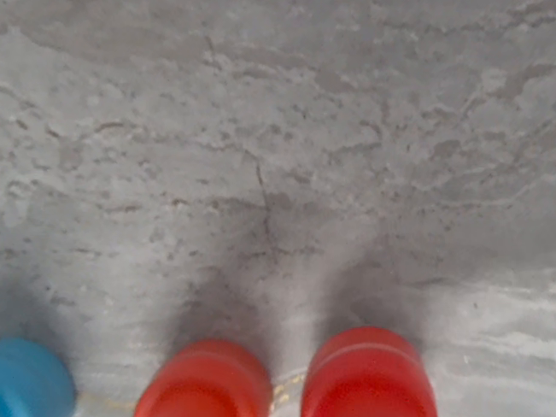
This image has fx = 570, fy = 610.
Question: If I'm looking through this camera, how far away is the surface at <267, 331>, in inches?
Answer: About 5.2 in.

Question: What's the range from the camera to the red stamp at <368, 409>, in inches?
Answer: 3.9 in.

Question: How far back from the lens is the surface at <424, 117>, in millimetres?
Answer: Roughly 117 mm.

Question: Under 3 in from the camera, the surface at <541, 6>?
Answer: no

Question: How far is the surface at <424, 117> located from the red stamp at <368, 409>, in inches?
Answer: I'd say 2.2 in.

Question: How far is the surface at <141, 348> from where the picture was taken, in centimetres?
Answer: Somewhere near 13.8 cm.

